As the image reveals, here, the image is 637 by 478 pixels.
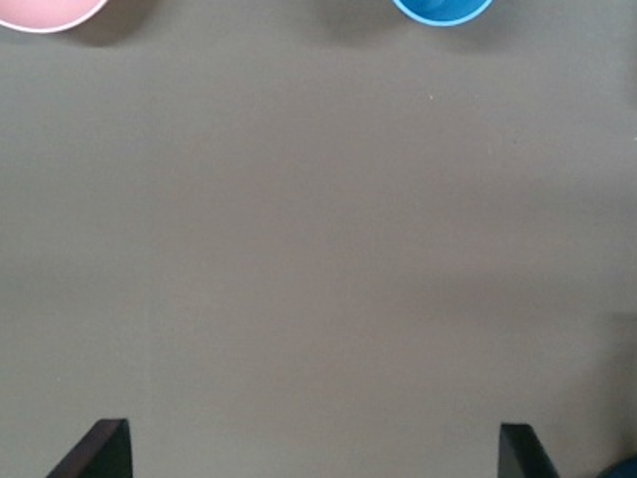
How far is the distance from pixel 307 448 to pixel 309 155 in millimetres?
287

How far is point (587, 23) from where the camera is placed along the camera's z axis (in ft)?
1.663

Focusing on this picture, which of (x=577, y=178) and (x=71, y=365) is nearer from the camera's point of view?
(x=577, y=178)

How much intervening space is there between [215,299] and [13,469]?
263 mm

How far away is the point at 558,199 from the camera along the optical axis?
1.804 ft

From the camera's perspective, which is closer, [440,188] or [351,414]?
[440,188]

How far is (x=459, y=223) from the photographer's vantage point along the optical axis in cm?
55.6

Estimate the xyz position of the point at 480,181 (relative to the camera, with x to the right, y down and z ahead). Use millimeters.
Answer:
(145, -51, 546)

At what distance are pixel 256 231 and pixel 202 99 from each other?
0.123 m

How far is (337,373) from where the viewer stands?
1.963ft

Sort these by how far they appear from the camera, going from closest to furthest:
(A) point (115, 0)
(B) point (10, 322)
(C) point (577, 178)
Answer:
(A) point (115, 0), (C) point (577, 178), (B) point (10, 322)

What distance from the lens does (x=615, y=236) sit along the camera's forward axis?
55.9 cm

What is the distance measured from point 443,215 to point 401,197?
0.042 meters

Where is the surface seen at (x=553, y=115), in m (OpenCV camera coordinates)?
(0.206, -0.108, 0.529)

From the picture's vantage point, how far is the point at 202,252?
1.854 ft

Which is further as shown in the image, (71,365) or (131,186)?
(71,365)

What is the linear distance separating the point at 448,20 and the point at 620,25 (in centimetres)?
18.6

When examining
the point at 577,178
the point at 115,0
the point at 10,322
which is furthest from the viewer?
the point at 10,322

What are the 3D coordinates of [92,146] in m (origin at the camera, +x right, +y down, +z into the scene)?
(-0.190, -0.079, 0.539)

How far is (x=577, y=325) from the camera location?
58.4cm

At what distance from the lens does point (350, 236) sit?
560 millimetres

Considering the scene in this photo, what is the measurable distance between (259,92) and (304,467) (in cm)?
36.4

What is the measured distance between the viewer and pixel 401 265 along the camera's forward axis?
0.568 meters
